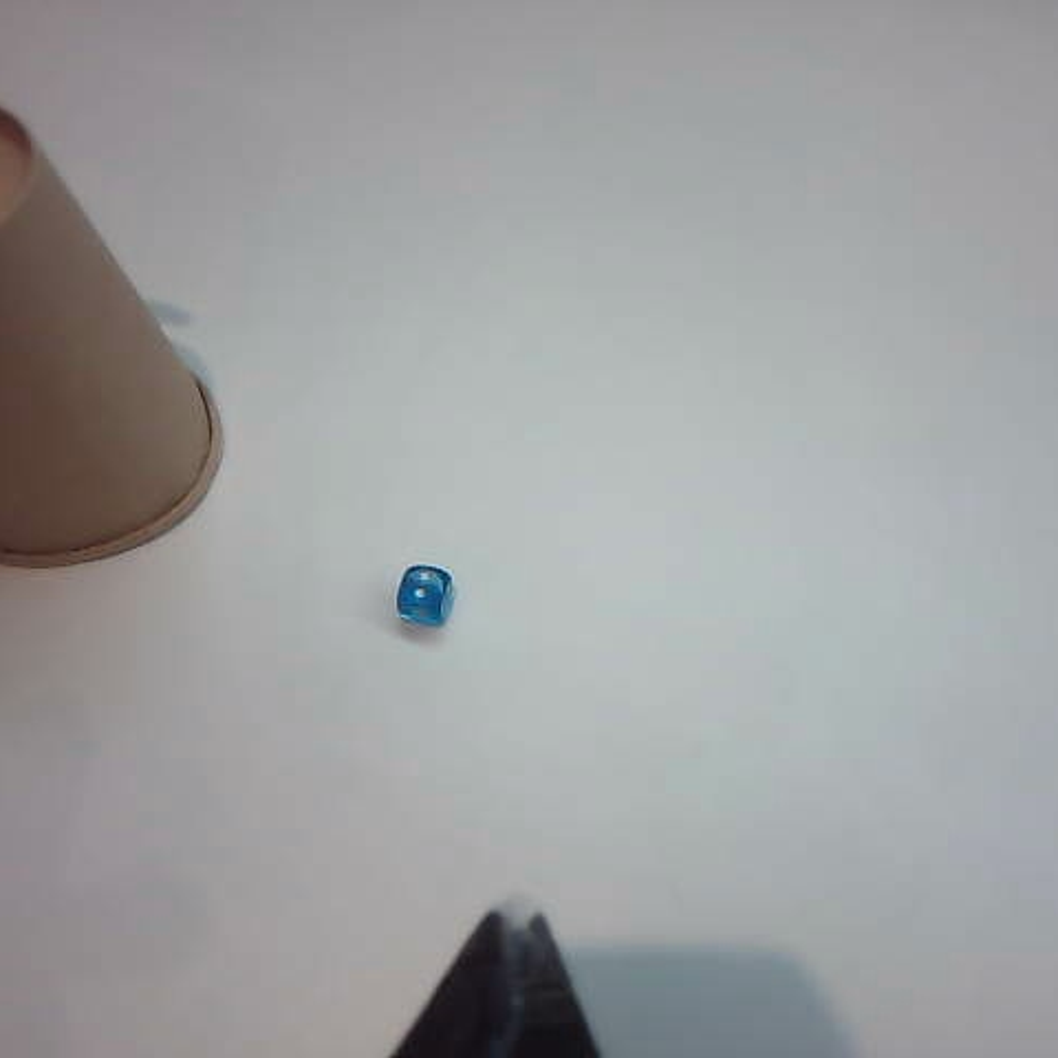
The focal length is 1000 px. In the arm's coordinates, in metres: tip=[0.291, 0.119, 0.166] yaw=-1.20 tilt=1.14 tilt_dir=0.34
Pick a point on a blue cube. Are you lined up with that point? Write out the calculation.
Blue cube: at (426, 596)
Spot straight below the gripper: below the image
Offset right in the image ≈ -0.031 m
Offset up in the image ≈ 0.101 m
Image right, in the arm's axes = (cos(yaw), sin(yaw)) = (cos(-1.20), sin(-1.20)) = (0.362, -0.932)
Image up, in the arm's axes = (-sin(yaw), cos(yaw)) = (0.932, 0.362)
Move = offset right × image right + offset up × image up = -0.031 × (0.362, -0.932) + 0.101 × (0.932, 0.362) = (0.083, 0.065) m
Target = tip + move = (0.291, 0.119) + (0.083, 0.065) = (0.374, 0.184) m
Distance to move = √(0.083² + 0.065²) = 0.105 m
Lined up (within 0.02 m)? 0.105 ≥ 0.02, so no
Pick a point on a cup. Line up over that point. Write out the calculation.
Cup: at (34, 375)
Spot straight below the gripper: below the image
Offset right in the image ≈ -0.113 m
Offset up in the image ≈ 0.121 m
Image right, in the arm's axes = (cos(yaw), sin(yaw)) = (cos(-1.20), sin(-1.20)) = (0.362, -0.932)
Image up, in the arm's axes = (-sin(yaw), cos(yaw)) = (0.932, 0.362)
Move = offset right × image right + offset up × image up = -0.113 × (0.362, -0.932) + 0.121 × (0.932, 0.362) = (0.072, 0.149) m
Target = tip + move = (0.291, 0.119) + (0.072, 0.149) = (0.363, 0.268) m
Distance to move = √(0.072² + 0.149²) = 0.165 m
Lined up before the move (within 0.02 m)? 0.165 ≥ 0.02, so no
